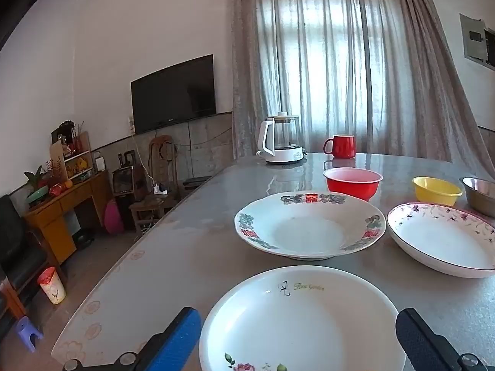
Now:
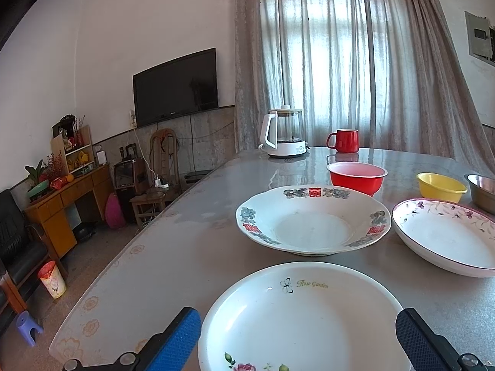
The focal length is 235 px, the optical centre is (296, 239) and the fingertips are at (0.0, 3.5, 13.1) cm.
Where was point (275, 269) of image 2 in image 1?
[273, 273]
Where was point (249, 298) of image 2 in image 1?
[248, 301]
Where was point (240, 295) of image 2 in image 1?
[239, 298]
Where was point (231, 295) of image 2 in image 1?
[230, 298]
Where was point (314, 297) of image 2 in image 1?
[310, 299]
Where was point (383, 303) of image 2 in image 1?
[378, 305]
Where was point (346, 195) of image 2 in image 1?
[341, 200]
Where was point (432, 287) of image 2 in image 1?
[426, 288]
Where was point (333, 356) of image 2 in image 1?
[329, 355]
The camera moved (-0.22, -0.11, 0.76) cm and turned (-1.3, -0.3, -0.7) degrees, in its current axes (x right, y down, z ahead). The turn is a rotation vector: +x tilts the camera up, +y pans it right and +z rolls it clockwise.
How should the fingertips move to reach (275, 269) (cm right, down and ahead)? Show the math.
In image 1: (273, 273)
Lens distortion: small
With the camera's turn undone = (273, 273) rotated by (1.3, 0.3, 0.7) degrees = (274, 267)
Disparity in y = 267 - 269 = -2 px, too small to triangulate
Depth ~ 20.6 cm
Right of the camera = (x - centre x) * depth / focal length = (275 - 296) * 20.6 / 235 = -1.8 cm
Down from the camera = (y - centre y) * depth / focal length = (269 - 239) * 20.6 / 235 = 2.6 cm
From the fingertips = (right, down, depth) - fingertips = (-1.8, 2.6, 20.6) - (0.0, 3.5, 13.1) = (-1.8, -0.9, 7.5) cm
Would the fingertips close on that exact spot? no
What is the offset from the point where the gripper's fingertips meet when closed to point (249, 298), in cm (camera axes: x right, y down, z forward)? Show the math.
In image 1: (248, 301)
Lens distortion: small
With the camera's turn undone = (248, 301) rotated by (1.3, 0.3, 0.7) degrees = (249, 295)
Disparity in y = 295 - 298 = -3 px, too small to triangulate
Depth ~ 19.1 cm
Right of the camera ~ -4.0 cm
Down from the camera ~ 5.0 cm
From the fingertips = (right, down, depth) - fingertips = (-4.0, 5.0, 19.1) - (0.0, 3.5, 13.1) = (-4.0, 1.5, 6.0) cm
Would the fingertips close on that exact spot? no
